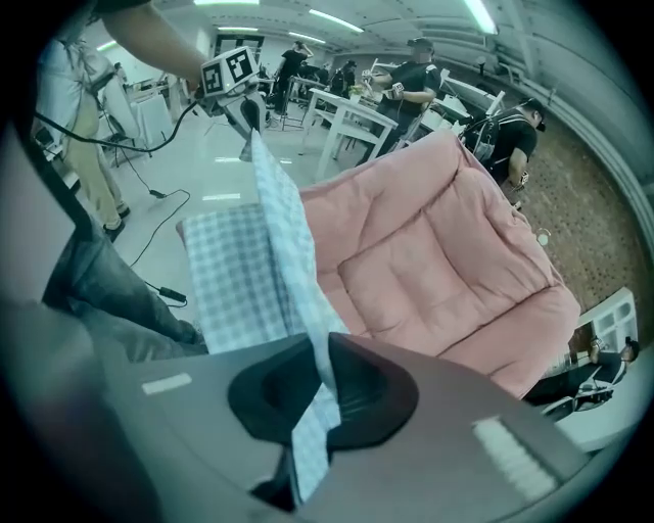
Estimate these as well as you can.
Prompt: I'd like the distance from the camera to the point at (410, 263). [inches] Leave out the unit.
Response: 15.3

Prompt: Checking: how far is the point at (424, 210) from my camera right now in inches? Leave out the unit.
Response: 14.7

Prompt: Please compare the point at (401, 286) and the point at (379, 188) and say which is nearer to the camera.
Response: point at (379, 188)

